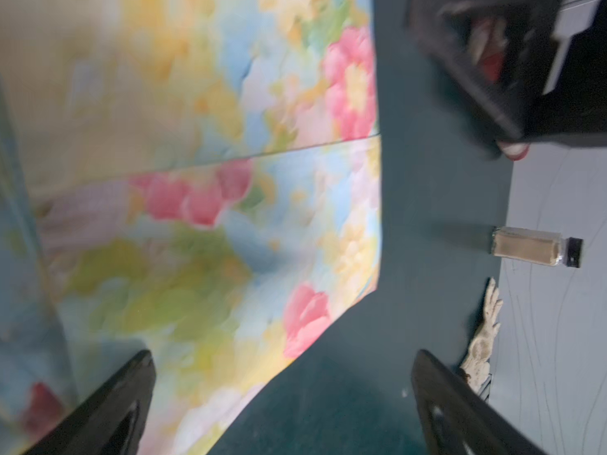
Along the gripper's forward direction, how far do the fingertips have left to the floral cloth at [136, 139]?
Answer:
About 3 centimeters, forward only.
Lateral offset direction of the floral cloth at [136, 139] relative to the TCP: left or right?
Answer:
Confirmed: left.
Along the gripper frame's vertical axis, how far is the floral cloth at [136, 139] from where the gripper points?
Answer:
It's 7 centimeters up in the gripper's frame.
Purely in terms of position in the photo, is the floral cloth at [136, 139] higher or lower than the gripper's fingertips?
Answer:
The floral cloth at [136, 139] is higher in the photo.
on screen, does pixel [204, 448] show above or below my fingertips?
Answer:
In the frame, pixel [204, 448] is below the fingertips.
